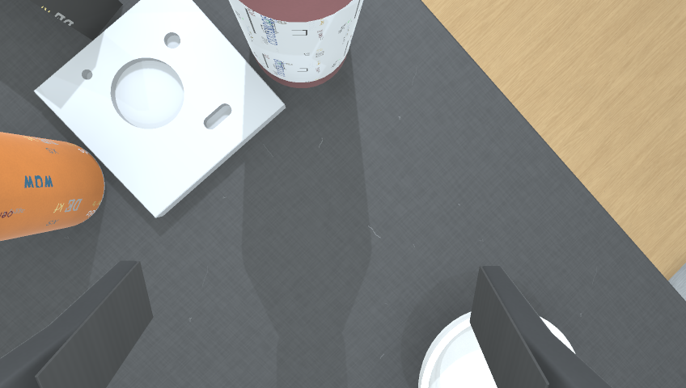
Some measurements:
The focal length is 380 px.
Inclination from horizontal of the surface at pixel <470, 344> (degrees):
0
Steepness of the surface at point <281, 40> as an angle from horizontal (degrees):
90
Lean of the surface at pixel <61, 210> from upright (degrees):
0
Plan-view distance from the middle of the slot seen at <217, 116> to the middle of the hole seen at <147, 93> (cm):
4.3
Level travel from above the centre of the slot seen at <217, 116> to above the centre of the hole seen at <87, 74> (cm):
7.8
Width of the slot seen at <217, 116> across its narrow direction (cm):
0.8
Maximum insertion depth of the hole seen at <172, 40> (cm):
0.5
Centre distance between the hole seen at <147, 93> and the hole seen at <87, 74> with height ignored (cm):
3.6
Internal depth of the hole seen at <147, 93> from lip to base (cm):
0.5
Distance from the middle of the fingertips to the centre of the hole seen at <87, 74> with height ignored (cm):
16.2
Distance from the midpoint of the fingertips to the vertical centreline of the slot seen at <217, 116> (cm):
9.2
